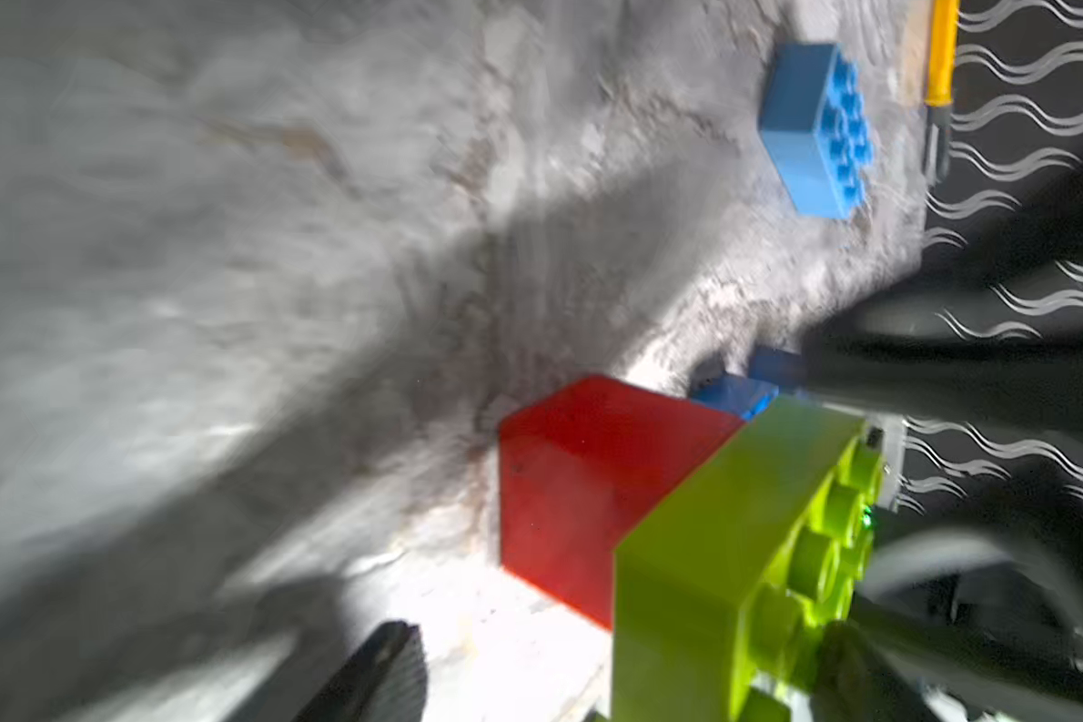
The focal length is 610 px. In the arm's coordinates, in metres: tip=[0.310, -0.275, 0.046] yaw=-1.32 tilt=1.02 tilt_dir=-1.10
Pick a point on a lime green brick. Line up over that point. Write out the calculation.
Lime green brick: pixel (713, 608)
Where the gripper would land: (620, 657)
Gap right in the image ≈ -0.005 m (as if seen from straight overhead; perspective puts the point's pixel right of the landing spot)
Gap up in the image ≈ 0.020 m
Image right, in the arm's axes = (cos(yaw), sin(yaw)) = (cos(-1.32), sin(-1.32)) = (0.248, -0.969)
Image up, in the arm's axes = (-sin(yaw), cos(yaw)) = (0.969, 0.248)
Move = gap right × image right + gap up × image up = -0.005 × (0.248, -0.969) + 0.020 × (0.969, 0.248) = (0.018, 0.010) m
New position = tip + move = (0.310, -0.275) + (0.018, 0.010) = (0.328, -0.265) m
Length of the move = √(0.018² + 0.010²) = 0.021 m
Lined up before moving (within 0.02 m)? 0.021 ≥ 0.02, so no
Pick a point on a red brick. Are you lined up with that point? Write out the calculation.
Red brick: pixel (581, 485)
Where the gripper would land: (620, 657)
Gap right in the image ≈ 0.012 m (as if seen from straight overhead; perspective puts the point's pixel left of the landing spot)
Gap up in the image ≈ 0.016 m
Image right, in the arm's axes = (cos(yaw), sin(yaw)) = (cos(-1.32), sin(-1.32)) = (0.248, -0.969)
Image up, in the arm's axes = (-sin(yaw), cos(yaw)) = (0.969, 0.248)
Move = gap right × image right + gap up × image up = 0.012 × (0.248, -0.969) + 0.016 × (0.969, 0.248) = (0.018, -0.008) m
New position = tip + move = (0.310, -0.275) + (0.018, -0.008) = (0.328, -0.283) m
Length of the move = √(0.018² + (-0.008)²) = 0.01970 m
Lined up (within 0.02 m)? 0.01970 < 0.02, so yes
